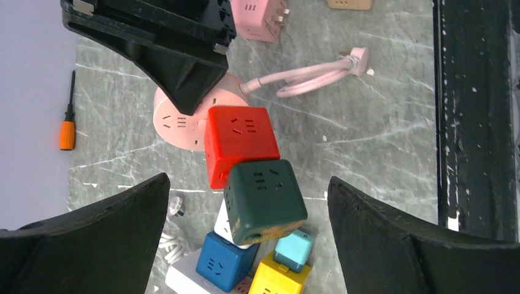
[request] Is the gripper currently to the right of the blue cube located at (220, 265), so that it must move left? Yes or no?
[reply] Yes.
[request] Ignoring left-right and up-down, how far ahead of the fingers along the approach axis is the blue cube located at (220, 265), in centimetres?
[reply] The blue cube located at (220, 265): 2.0 cm.
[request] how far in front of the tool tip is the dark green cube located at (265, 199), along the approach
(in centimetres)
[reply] About 2.0 cm.
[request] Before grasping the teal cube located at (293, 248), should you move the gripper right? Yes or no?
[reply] Yes.
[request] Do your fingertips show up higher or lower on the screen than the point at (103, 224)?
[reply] The fingertips are higher in the image.
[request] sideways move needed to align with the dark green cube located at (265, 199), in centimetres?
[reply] Looks like 1.1 cm right.
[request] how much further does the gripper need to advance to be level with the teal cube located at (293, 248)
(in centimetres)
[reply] 3.4 cm more.
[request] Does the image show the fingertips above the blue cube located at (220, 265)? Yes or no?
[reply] Yes.
